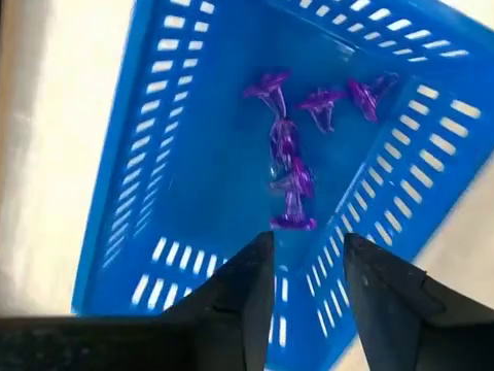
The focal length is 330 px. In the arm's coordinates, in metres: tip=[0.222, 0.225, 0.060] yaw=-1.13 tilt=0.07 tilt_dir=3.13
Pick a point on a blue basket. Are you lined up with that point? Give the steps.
Blue basket: at (184, 204)
Spot straight below the gripper: (304, 180)
Error right in the image ≈ -0.061 m
Error up in the image ≈ -0.013 m
Image right, in the arm's axes = (cos(yaw), sin(yaw)) = (cos(-1.13), sin(-1.13)) = (0.427, -0.904)
Image up, in the arm's axes = (-sin(yaw), cos(yaw)) = (0.904, 0.427)
Move = error right × image right + error up × image up = -0.061 × (0.427, -0.904) + (-0.013) × (0.904, 0.427) = (-0.038, 0.050) m
Goal = tip + move = (0.222, 0.225) + (-0.038, 0.050) = (0.184, 0.275) m
Distance to move = √((-0.038)² + 0.050²) = 0.063 m
Lined up (within 0.02 m)? 0.063 ≥ 0.02, so no
